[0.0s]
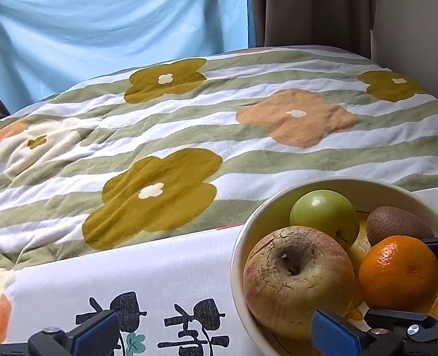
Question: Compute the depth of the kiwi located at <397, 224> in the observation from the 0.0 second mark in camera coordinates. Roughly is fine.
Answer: 24 cm

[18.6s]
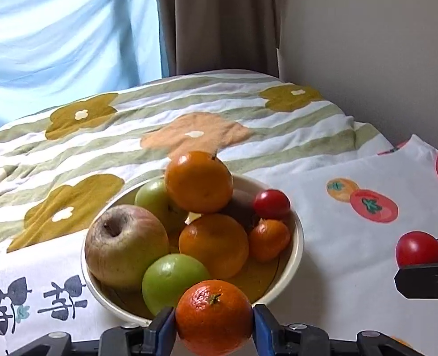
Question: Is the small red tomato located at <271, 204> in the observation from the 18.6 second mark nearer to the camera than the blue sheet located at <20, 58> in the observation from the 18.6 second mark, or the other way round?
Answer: the small red tomato

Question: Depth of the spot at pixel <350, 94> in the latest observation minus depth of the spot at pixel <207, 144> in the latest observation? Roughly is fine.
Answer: 29 cm

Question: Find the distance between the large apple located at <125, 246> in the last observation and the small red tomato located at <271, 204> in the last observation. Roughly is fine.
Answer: 13 cm

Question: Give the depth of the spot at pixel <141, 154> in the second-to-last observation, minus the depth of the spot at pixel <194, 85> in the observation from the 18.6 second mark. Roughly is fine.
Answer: -44 cm

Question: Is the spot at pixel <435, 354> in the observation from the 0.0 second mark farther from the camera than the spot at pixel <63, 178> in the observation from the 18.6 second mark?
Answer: no

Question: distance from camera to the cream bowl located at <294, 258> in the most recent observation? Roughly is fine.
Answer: 26 cm

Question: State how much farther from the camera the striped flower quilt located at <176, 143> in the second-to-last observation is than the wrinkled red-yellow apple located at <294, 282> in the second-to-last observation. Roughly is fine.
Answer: 58 cm

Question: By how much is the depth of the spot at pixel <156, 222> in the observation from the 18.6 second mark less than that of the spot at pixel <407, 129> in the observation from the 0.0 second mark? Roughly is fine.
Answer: 47 cm

